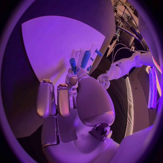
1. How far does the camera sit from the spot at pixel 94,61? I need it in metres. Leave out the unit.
0.402
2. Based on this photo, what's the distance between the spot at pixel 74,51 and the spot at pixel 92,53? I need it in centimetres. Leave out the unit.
14.1
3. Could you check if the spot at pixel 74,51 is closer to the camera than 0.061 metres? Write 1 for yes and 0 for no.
0
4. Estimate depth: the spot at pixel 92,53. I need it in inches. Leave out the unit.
8.9
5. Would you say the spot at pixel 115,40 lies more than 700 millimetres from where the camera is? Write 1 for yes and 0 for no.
1
